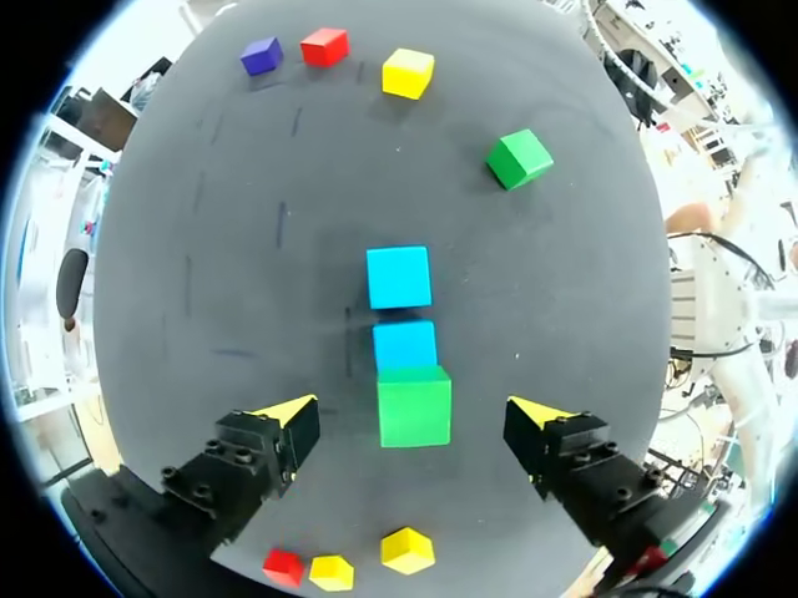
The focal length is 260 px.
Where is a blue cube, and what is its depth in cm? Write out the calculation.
Position in the image: (397, 268)
Opposite edges: (369, 279), (430, 275)
Apparent size = √((430 - 369)² + (279 - 275)²) = 61 px
Real size ≈ 3.0 cm
Distance = focal length × real size / apparent size = 260 × 3.0 / 61 = 12.8 cm
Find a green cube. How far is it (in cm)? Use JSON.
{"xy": [414, 395], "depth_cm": 10.0}
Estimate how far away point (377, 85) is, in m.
0.159
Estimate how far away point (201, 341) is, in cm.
14.7
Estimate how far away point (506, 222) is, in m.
0.166
